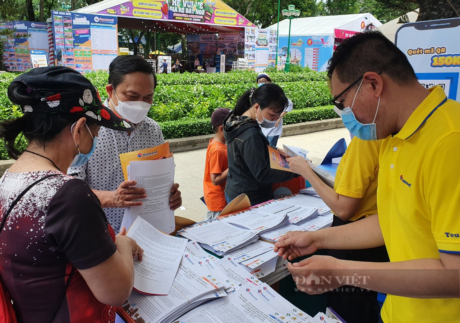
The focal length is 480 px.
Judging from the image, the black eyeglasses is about 14.0 centimeters long.
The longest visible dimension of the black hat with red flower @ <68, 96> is 26.5 centimeters.
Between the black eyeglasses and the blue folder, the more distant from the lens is the blue folder.
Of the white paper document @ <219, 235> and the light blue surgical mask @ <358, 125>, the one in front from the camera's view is the light blue surgical mask.
